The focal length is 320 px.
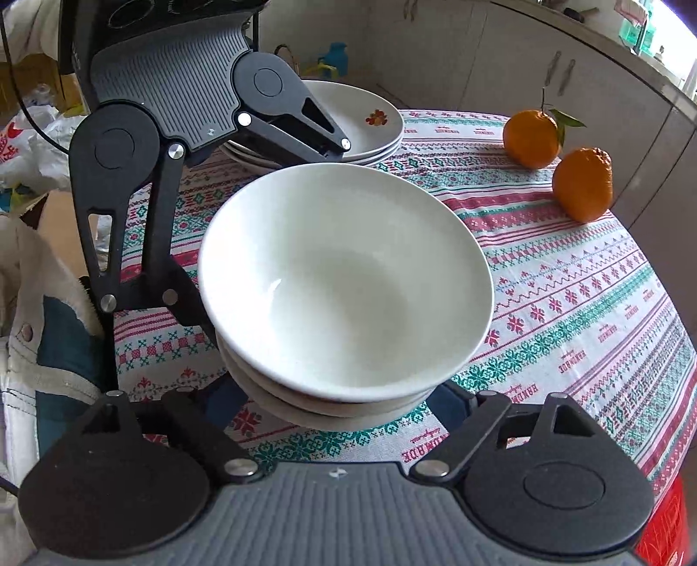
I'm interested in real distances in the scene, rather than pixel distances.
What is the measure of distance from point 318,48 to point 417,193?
6.081 ft

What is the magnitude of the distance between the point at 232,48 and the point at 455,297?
0.525ft

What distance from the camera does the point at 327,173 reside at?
0.136 metres

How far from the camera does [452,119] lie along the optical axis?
1.281 ft

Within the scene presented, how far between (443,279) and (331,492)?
0.103 m

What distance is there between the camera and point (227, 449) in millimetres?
64

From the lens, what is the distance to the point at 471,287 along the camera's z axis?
11.8cm

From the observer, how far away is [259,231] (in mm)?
131

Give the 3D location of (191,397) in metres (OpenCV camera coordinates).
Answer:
(-0.049, 0.033, 0.098)

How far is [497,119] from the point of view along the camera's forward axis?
0.430 m

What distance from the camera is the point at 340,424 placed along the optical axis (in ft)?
0.332

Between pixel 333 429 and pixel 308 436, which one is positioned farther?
pixel 308 436

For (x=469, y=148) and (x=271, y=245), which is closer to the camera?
(x=271, y=245)

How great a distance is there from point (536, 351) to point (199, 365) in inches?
9.26

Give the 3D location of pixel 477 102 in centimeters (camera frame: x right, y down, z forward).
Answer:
(55.9, -78.3, 103.5)

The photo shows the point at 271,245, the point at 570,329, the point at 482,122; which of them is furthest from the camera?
the point at 482,122

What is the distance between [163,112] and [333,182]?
8.5 cm

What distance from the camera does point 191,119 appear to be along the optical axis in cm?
11.8

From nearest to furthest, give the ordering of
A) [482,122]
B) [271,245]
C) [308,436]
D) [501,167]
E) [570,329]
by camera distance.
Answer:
[271,245]
[308,436]
[570,329]
[501,167]
[482,122]

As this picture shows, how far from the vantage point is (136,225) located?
23.4 centimetres

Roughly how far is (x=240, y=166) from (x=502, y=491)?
12.52 inches

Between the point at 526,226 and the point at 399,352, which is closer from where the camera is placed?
the point at 399,352

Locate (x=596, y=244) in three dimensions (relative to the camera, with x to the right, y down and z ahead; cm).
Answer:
(30.9, -6.5, 29.3)
